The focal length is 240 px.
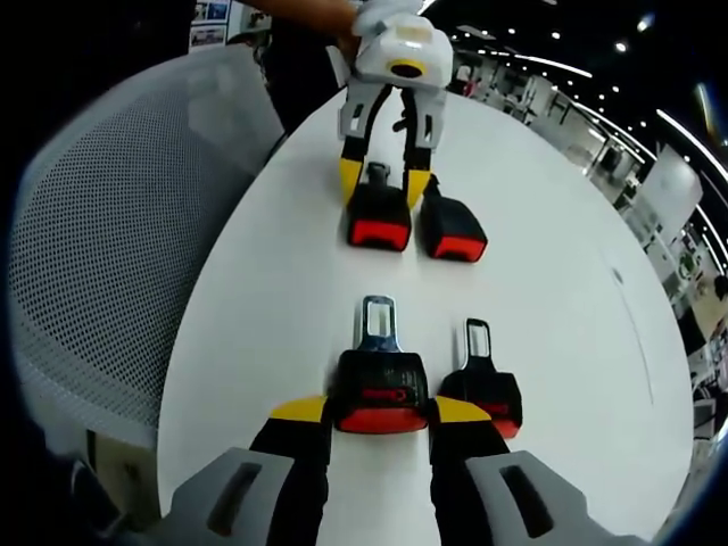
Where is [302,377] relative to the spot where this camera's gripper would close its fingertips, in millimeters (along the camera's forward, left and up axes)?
(14, 47, 2)

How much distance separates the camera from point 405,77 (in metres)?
0.144

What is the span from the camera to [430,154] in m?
0.205

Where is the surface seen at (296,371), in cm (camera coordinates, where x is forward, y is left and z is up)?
(14.1, 4.7, -5.7)

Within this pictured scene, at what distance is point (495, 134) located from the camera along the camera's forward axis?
589mm

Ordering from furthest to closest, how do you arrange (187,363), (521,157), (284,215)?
(521,157) > (284,215) > (187,363)

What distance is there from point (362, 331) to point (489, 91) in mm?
5689

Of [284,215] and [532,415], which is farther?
[284,215]

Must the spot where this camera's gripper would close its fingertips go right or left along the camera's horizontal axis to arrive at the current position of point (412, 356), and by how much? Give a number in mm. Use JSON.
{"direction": "right", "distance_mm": 19}

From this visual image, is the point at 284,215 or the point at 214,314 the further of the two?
the point at 284,215

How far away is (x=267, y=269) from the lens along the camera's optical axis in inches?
7.15

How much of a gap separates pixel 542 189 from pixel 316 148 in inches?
17.96

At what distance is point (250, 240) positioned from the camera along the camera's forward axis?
0.195 meters

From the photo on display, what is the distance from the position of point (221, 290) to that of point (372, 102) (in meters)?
0.208

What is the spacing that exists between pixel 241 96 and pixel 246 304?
285 mm

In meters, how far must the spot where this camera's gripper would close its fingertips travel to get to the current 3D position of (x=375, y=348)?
0.029

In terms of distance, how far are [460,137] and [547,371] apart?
520mm

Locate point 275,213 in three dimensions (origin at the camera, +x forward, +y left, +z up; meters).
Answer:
(0.219, 0.094, 0.068)

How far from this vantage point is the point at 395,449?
0.397 feet

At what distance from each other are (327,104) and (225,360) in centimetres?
60.9

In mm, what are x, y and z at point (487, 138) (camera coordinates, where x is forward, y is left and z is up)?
(530, -325, 401)

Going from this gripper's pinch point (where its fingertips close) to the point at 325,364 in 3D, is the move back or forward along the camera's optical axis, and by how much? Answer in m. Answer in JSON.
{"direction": "forward", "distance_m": 0.022}

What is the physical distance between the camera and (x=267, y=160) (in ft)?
0.968

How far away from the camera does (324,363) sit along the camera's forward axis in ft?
0.484

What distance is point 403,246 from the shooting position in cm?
20.2

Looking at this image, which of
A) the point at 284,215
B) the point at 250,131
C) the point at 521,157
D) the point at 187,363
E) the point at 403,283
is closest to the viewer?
the point at 187,363

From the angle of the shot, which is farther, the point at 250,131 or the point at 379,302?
the point at 250,131
